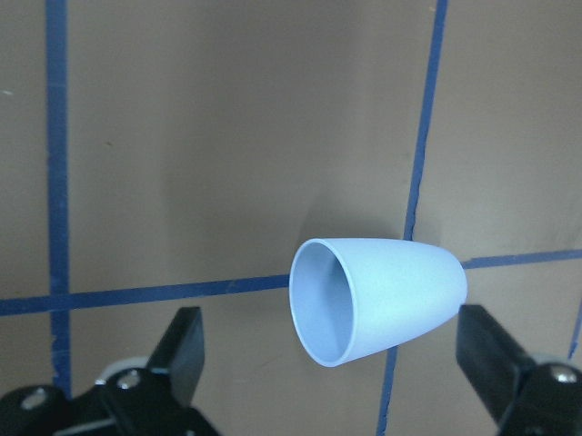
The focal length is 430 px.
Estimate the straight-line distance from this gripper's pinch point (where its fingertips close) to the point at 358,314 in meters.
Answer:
0.077

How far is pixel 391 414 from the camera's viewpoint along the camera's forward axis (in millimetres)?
370

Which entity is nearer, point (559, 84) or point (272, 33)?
point (272, 33)

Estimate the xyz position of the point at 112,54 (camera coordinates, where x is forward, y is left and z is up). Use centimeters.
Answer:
(22.9, 10.0, 8.7)

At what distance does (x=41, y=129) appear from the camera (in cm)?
22.3

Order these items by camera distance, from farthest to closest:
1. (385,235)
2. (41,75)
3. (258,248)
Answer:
(385,235)
(258,248)
(41,75)

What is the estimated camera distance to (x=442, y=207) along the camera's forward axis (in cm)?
34.3

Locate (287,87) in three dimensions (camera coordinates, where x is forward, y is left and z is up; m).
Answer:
(0.271, 0.007, 0.082)

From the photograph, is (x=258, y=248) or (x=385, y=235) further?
(x=385, y=235)

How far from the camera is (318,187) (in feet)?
0.968

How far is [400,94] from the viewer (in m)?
0.306

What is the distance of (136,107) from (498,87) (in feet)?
0.900

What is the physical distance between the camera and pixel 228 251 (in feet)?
0.914

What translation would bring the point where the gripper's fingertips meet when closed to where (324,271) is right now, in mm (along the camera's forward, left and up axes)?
(127, -6, 2)

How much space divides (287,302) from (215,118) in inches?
5.36

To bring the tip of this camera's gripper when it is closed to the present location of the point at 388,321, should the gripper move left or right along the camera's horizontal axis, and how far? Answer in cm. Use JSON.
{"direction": "right", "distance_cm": 4.1}

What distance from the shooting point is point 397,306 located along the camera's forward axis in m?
0.248

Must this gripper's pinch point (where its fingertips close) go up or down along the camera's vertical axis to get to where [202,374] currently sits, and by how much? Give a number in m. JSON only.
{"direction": "down", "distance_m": 0.069}

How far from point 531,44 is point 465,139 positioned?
3.84 inches

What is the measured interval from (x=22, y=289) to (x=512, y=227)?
0.376m

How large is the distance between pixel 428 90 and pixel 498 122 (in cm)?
7.7

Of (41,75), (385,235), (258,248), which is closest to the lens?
(41,75)

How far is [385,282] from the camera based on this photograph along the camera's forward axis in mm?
245

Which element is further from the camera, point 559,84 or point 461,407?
point 461,407

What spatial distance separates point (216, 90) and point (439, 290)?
0.186m

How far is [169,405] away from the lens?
0.292 feet

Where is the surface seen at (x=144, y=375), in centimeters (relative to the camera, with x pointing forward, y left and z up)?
(10.5, 3.8, -3.9)
